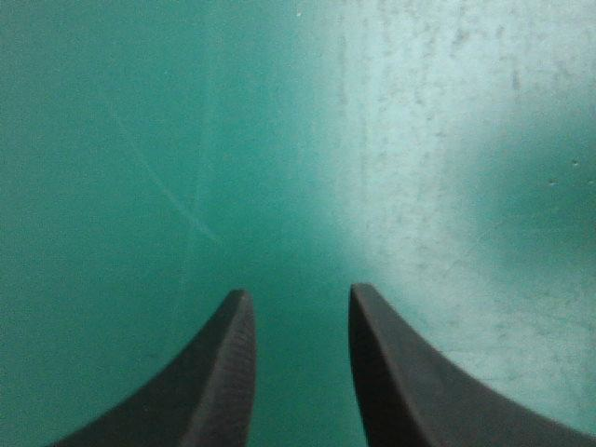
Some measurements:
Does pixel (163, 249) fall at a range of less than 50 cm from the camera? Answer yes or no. yes
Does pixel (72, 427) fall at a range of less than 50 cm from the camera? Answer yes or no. yes
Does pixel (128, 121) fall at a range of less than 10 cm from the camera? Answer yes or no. no
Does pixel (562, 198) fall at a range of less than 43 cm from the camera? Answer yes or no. yes
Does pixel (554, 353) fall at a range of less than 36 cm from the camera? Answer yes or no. yes
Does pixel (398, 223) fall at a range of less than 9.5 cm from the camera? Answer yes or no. no
